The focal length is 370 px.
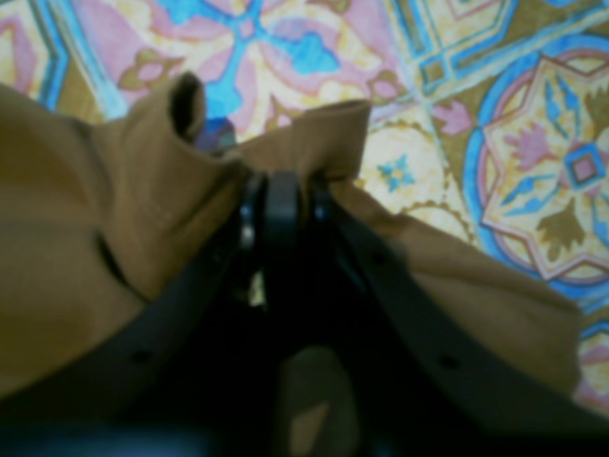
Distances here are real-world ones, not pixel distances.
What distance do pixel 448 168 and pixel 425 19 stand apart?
0.050 metres

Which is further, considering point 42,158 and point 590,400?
point 590,400

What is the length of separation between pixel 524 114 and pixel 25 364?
176 mm

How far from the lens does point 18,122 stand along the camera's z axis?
0.307 ft

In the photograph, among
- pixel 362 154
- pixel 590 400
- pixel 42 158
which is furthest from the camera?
pixel 590 400

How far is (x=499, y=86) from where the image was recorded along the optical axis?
0.127 meters

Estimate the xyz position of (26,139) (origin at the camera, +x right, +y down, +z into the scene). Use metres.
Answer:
(-0.074, -0.024, 0.095)

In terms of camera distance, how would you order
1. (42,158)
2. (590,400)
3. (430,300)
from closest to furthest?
1. (430,300)
2. (42,158)
3. (590,400)

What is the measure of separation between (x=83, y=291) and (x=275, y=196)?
2.28 inches

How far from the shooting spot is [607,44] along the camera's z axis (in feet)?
0.429

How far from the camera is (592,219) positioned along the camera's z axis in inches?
5.34

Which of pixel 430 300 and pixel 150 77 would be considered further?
pixel 150 77

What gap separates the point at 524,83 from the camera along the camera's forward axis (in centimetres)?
12.8

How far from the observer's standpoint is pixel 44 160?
0.097 m

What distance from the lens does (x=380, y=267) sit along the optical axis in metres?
0.080

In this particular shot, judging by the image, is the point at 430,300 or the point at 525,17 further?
the point at 525,17

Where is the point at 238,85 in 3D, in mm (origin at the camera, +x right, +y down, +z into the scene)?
(-21, -45, 115)

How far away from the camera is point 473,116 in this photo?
12.7cm

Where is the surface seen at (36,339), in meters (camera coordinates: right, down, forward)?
(-0.075, 0.031, 0.101)

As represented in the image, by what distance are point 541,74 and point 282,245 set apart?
11.0cm

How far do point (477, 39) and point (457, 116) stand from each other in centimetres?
2.6

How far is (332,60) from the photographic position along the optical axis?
4.67 inches

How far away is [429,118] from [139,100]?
93 mm
